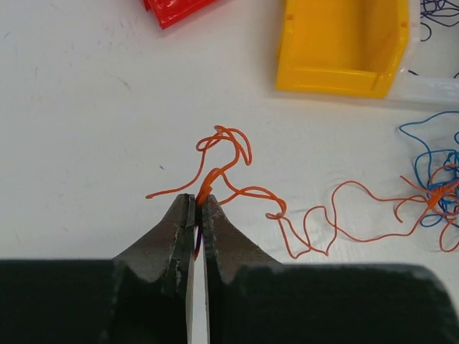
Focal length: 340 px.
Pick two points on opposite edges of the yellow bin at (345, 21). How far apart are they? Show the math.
Physical span ≈ 12.3 cm
Edges: (283, 29), (409, 35)
Apparent span = √((409 - 283)² + (35 - 29)²) = 126 px
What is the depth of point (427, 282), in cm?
3.1
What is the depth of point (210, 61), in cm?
42.4
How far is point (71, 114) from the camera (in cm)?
42.4
